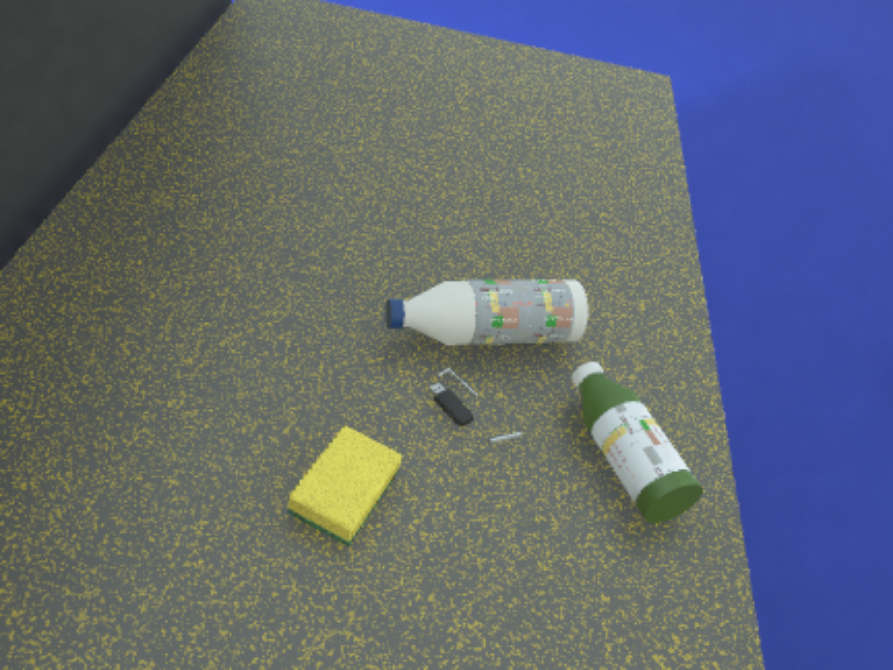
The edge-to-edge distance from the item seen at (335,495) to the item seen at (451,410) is 3.2 in.
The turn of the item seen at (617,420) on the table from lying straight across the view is 68°.
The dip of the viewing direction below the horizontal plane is 42°.
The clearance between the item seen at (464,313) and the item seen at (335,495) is 5.3 in.
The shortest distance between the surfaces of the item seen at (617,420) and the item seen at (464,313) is 1.9 in.
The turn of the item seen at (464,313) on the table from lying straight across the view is 14°.
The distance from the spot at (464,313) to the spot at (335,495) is 9.4 in.
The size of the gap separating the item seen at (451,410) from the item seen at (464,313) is 1.9 in.
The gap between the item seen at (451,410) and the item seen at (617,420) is 4.1 in.
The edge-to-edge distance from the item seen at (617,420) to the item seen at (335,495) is 7.3 in.
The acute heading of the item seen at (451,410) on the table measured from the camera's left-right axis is 51°.
